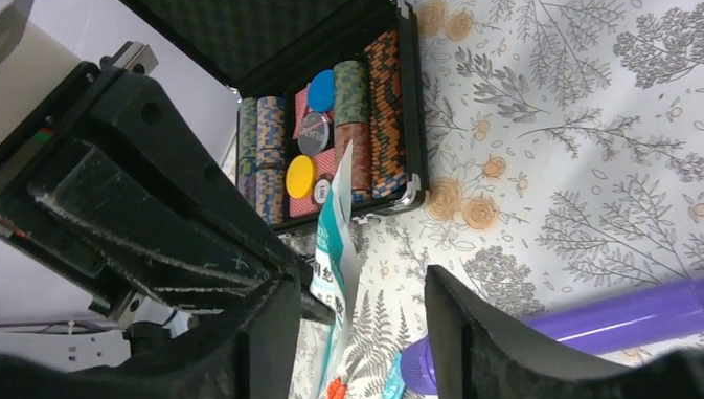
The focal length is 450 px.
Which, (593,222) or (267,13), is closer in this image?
(593,222)

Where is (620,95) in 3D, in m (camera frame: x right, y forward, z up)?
(0.186, 0.308, 0.072)

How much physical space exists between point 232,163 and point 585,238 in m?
0.55

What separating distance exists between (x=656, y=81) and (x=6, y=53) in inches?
13.51

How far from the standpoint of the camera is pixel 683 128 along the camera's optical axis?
0.912 feet

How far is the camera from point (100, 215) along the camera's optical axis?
142 mm

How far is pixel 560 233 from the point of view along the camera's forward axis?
1.063 ft

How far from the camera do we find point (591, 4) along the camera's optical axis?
1.093 ft

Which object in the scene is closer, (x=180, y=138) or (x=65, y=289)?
(x=180, y=138)

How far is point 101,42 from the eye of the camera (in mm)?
626

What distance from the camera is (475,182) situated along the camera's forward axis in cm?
38.3

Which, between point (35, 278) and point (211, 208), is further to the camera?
point (35, 278)

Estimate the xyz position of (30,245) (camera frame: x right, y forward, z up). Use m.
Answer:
(-0.108, 0.153, -0.016)

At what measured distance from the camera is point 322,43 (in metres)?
0.50

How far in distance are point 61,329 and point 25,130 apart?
82.5 centimetres

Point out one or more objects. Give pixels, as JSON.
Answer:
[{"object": "packet", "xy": [339, 237]}]

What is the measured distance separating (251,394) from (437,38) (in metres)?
0.41

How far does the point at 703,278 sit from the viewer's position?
244 mm
